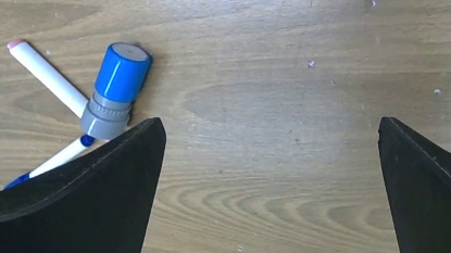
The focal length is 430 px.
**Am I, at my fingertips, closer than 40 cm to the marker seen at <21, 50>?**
yes

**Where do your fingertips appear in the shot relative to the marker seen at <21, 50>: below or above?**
below

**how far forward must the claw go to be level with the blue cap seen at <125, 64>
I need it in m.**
0.094 m

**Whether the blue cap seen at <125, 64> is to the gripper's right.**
no

